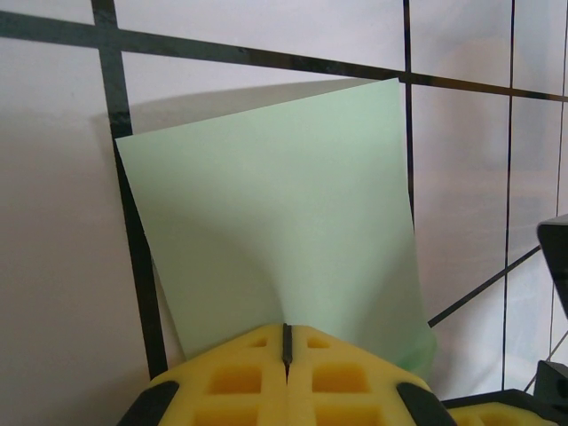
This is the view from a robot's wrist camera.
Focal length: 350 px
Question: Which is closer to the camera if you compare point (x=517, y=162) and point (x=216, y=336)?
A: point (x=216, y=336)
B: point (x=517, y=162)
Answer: A: point (x=216, y=336)

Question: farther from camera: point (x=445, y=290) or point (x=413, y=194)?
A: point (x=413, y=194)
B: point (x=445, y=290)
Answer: B: point (x=445, y=290)

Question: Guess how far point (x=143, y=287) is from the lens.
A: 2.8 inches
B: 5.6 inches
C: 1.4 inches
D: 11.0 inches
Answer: A: 2.8 inches

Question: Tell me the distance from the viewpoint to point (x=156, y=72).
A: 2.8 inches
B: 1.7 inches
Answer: A: 2.8 inches

